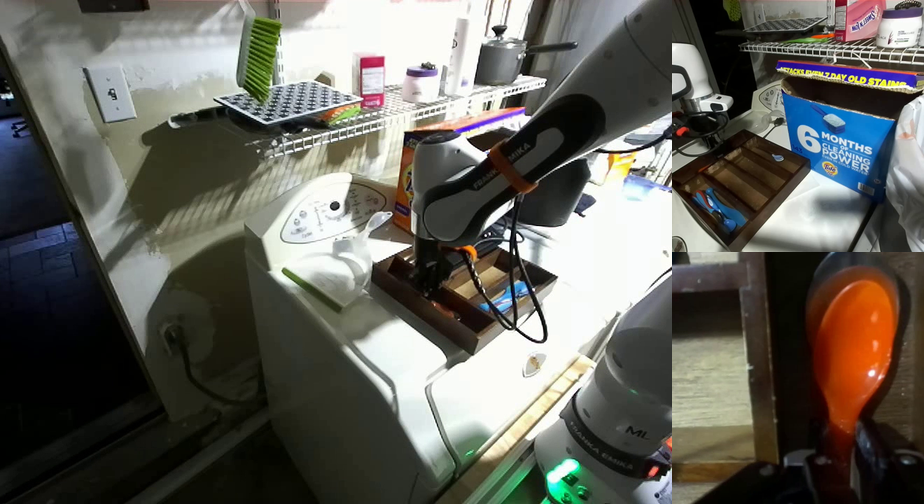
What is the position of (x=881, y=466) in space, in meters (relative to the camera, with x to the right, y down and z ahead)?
(0.028, 0.030, 0.131)

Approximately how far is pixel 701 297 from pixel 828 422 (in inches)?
3.13

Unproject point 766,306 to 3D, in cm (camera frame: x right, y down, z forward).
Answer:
(-1.1, -2.4, 13.2)

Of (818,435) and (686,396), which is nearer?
(818,435)

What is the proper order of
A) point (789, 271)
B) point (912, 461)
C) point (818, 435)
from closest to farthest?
point (912, 461)
point (818, 435)
point (789, 271)

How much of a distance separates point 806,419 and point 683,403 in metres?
0.060

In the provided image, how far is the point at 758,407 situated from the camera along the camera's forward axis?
0.457ft

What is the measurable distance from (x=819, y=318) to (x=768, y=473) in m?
0.073

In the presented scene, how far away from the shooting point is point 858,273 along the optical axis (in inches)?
6.17

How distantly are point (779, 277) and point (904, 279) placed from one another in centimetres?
5.4

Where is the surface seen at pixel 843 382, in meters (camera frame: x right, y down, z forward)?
(0.019, 0.002, 0.161)

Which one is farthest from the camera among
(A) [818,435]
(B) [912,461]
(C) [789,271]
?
(C) [789,271]

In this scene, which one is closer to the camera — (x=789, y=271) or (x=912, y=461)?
(x=912, y=461)

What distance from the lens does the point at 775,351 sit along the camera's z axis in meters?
0.149

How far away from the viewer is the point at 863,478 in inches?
6.08

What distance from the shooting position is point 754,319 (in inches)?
5.22

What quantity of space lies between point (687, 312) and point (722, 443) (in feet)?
0.204

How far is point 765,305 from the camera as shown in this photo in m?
0.131

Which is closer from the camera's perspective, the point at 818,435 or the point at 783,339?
the point at 818,435

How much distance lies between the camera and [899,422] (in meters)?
0.186

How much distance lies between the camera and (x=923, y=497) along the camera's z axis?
10.0 centimetres

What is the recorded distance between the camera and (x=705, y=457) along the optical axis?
5.87 inches

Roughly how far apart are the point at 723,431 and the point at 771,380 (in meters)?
0.054
